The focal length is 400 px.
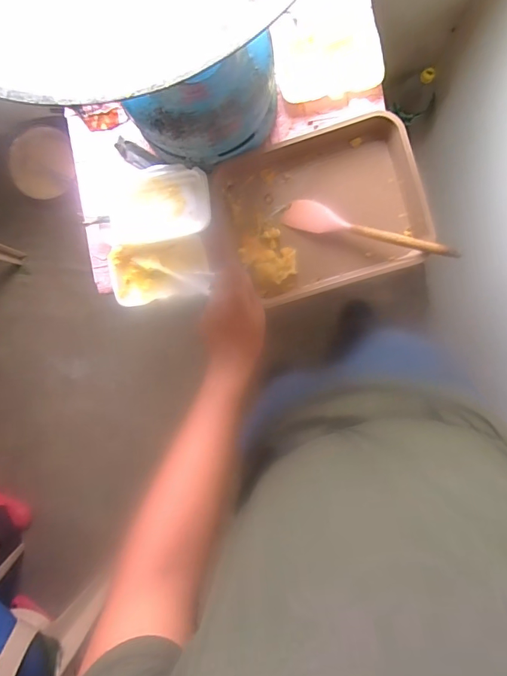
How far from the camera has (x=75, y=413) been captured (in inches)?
63.91

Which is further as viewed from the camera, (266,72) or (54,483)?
(54,483)

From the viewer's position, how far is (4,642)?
1.152m

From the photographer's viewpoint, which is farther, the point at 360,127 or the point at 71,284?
the point at 71,284

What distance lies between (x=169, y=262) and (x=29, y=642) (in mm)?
1191

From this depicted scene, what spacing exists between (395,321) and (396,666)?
4.541 feet

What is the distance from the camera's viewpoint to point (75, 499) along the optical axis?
5.776 feet

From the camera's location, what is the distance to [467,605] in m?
0.191

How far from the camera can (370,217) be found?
76.9 cm

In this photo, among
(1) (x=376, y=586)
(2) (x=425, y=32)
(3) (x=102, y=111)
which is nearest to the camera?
(1) (x=376, y=586)

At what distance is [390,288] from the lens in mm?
1443

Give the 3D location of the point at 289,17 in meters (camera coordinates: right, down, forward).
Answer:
(0.073, -0.654, 0.825)

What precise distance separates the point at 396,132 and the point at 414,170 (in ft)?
0.264

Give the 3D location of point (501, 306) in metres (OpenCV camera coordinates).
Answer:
(0.599, -0.076, 0.976)

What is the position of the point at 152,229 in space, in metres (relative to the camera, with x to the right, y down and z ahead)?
(-0.194, -0.209, 0.776)

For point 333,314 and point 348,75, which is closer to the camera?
point 348,75

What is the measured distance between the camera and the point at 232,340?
20.26 inches

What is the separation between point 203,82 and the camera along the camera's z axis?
595 millimetres

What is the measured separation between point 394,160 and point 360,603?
2.455 feet

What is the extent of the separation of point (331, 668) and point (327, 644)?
1.1cm

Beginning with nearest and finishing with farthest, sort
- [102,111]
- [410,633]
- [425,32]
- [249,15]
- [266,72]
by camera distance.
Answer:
[410,633]
[249,15]
[266,72]
[102,111]
[425,32]

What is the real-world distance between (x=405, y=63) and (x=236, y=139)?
924 millimetres

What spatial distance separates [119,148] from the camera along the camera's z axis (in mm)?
828
